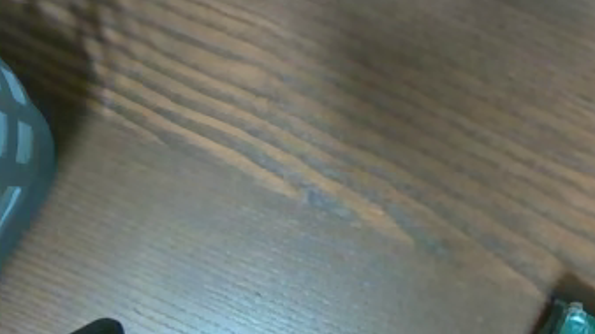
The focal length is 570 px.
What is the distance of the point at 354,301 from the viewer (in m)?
0.288

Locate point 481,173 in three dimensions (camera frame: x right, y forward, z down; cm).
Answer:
(9.7, 29.0, 0.3)

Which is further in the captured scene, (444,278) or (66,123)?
(66,123)

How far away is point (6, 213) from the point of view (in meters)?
0.268

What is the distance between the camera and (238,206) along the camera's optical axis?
0.299 metres

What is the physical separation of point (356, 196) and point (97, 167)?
13.0cm

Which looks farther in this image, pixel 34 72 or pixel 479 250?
pixel 34 72

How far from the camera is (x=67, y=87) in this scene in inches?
12.33

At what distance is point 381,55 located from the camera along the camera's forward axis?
0.992 feet

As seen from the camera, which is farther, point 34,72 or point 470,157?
point 34,72

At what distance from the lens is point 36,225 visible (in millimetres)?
306

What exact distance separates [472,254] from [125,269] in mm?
173

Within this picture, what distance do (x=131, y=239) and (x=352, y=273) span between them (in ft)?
0.363

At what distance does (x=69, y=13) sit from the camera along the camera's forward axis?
318 millimetres

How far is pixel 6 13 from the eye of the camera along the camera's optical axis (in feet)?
1.052

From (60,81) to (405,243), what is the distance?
194mm

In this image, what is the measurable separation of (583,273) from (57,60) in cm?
29.4

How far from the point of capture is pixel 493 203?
0.945ft

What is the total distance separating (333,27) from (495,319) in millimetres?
175

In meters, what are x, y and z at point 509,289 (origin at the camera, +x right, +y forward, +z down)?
(0.109, 0.282, 0.063)

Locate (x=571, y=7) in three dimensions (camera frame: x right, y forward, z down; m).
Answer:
(0.153, 0.296, -0.089)
